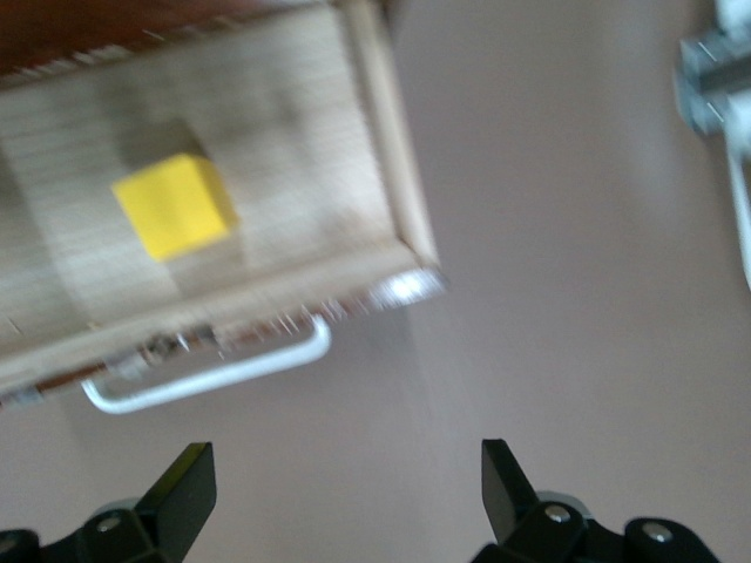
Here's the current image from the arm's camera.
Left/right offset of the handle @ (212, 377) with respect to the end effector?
Left: 9.9 centimeters.
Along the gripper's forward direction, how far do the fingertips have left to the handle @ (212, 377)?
Approx. 14.0 centimeters.
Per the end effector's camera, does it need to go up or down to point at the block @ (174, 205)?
Up.
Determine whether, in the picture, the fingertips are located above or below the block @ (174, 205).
Below.
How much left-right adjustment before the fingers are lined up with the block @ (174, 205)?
Left: 10.9 centimeters.
